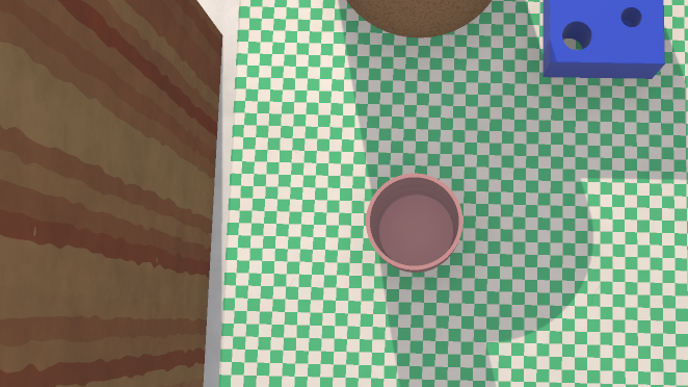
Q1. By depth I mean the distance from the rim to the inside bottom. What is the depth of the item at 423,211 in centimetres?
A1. around 7.3 centimeters

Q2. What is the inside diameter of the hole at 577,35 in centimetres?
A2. around 2.2 centimeters

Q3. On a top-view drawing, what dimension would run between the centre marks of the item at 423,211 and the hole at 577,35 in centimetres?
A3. around 18.7 centimeters

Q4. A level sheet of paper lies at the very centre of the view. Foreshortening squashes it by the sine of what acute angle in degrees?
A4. around 81°

